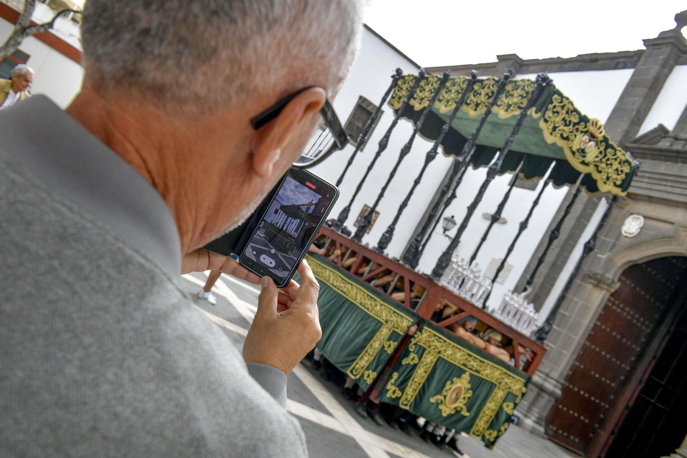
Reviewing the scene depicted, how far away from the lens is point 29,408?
0.52 m

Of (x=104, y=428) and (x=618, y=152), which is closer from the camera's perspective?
(x=104, y=428)

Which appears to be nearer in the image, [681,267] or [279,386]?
[279,386]

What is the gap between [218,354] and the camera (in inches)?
25.2

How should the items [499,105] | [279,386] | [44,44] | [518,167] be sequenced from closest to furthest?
[279,386], [499,105], [518,167], [44,44]

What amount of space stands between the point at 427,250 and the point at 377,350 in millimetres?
10487

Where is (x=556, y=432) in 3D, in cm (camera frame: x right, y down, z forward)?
(427, 409, 1024)

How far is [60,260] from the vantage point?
21.8 inches

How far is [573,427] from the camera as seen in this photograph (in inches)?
410

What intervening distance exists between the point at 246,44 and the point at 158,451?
52 centimetres

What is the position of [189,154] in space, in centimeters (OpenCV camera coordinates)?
(-22, -11, 74)

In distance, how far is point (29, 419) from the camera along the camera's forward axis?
52 cm

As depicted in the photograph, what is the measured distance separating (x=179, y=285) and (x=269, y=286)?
0.58 metres

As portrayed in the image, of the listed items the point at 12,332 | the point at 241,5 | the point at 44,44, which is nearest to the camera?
the point at 12,332

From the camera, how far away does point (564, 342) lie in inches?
404

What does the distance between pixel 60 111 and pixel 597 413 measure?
12.1 metres

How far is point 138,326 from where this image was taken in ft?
1.90

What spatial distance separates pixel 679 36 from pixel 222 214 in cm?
1300

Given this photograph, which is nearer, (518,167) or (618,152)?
(618,152)

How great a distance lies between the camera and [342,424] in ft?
16.0

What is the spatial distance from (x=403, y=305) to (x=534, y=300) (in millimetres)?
6715

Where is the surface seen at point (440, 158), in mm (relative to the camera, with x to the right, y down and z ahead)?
(3261, -2369, 17203)

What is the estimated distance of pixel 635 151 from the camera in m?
10.4
